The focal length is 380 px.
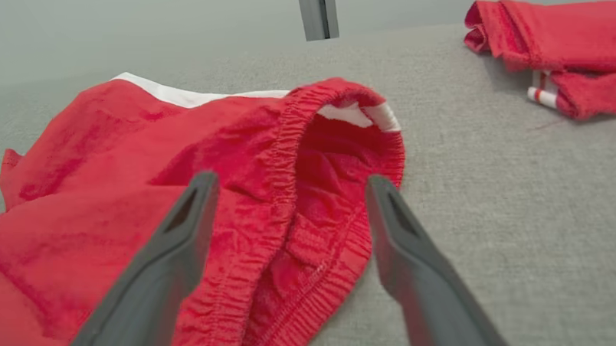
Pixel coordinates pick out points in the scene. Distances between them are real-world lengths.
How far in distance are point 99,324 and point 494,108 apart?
0.248 metres

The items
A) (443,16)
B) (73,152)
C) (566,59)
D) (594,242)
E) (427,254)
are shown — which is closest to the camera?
(427,254)

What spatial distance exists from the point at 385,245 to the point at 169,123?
23.3 centimetres

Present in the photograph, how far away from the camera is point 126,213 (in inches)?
7.44

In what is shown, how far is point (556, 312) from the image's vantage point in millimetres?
146

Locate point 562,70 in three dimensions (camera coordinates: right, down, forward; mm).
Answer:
(153, -62, 226)

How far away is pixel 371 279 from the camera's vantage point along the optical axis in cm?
16.7

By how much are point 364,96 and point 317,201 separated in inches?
2.21

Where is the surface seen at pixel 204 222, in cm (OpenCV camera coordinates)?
(-2.5, 1.2, 8.9)

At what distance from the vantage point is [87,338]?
0.059 metres

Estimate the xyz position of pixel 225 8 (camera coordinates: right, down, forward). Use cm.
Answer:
(-15.4, -30.7, 67.8)

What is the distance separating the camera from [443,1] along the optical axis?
626 millimetres

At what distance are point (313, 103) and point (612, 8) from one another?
24.8 centimetres

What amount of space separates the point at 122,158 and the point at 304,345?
18.2cm

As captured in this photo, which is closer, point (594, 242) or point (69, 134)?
point (594, 242)

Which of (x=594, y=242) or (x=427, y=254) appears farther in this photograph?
(x=594, y=242)

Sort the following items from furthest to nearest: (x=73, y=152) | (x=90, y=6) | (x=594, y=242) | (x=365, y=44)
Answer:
(x=90, y=6), (x=365, y=44), (x=73, y=152), (x=594, y=242)

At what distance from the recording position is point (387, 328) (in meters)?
0.152

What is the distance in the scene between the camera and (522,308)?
14.9 cm

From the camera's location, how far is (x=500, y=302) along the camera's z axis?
0.496 feet

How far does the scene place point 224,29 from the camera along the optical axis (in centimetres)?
70.6

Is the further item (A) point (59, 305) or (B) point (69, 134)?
(B) point (69, 134)

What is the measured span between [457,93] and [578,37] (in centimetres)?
7.8
